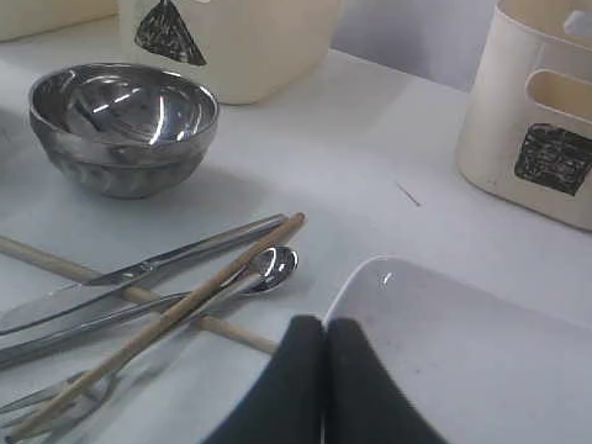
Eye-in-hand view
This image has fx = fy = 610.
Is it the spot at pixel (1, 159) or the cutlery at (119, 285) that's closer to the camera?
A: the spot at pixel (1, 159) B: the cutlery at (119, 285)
B
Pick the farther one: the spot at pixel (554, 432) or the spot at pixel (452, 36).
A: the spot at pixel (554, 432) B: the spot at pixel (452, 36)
B
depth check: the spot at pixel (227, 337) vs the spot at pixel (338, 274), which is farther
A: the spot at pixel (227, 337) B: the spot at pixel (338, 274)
B
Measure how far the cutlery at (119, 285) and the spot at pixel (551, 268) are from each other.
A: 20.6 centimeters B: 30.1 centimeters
B
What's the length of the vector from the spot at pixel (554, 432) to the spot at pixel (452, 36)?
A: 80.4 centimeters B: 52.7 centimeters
B
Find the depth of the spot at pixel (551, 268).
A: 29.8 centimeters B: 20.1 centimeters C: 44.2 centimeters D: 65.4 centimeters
C
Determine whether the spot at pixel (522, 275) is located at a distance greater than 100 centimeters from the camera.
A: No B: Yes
A
